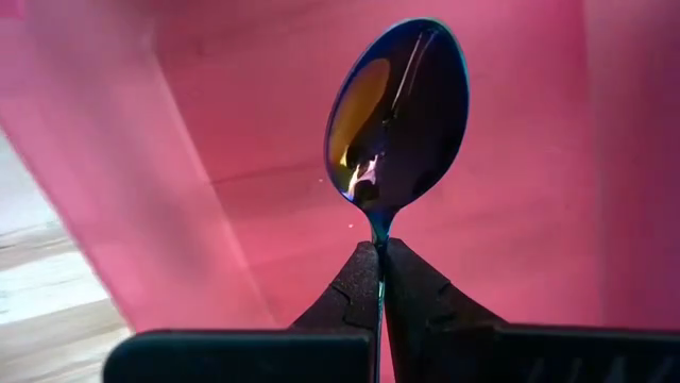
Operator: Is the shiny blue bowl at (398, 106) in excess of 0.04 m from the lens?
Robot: yes
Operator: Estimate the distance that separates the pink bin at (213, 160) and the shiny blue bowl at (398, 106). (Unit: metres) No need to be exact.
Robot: 0.09 m
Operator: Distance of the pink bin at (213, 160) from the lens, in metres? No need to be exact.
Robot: 0.14 m
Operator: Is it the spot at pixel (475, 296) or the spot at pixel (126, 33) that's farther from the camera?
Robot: the spot at pixel (475, 296)
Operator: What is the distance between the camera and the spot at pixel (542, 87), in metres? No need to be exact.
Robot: 0.14 m
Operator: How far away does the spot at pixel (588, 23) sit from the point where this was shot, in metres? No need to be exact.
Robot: 0.13 m
